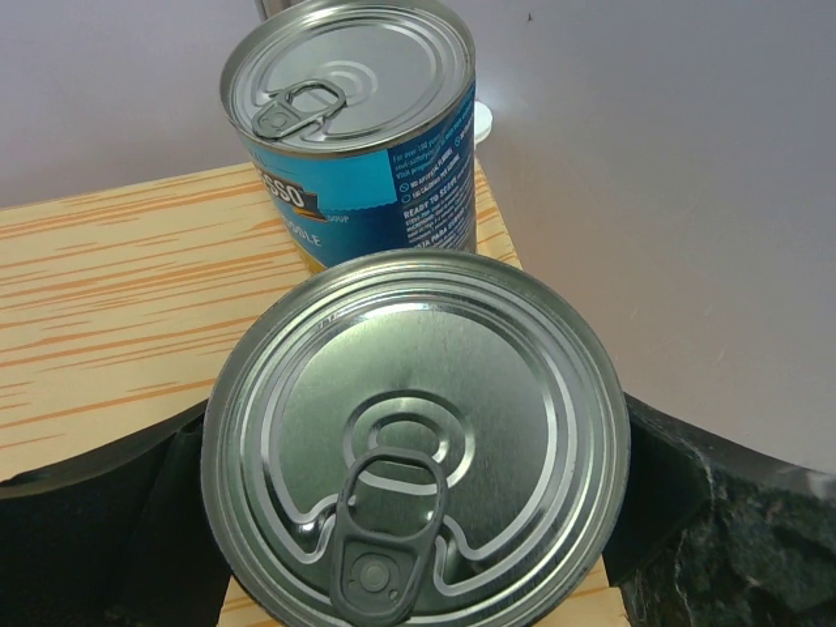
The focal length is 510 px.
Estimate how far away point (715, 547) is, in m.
0.074
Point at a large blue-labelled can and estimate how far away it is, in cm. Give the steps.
Pixel: (349, 94)
Opposite edges: (241, 135), (472, 135)
Span in pixels = 472 − 241 = 231 px
Real span ≈ 7.8 cm
Distance from the camera = focal length × real span / span in pixels = 510 × 7.8 / 231 = 17.2 cm
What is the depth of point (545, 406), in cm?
8.7
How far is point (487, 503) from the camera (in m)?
0.081
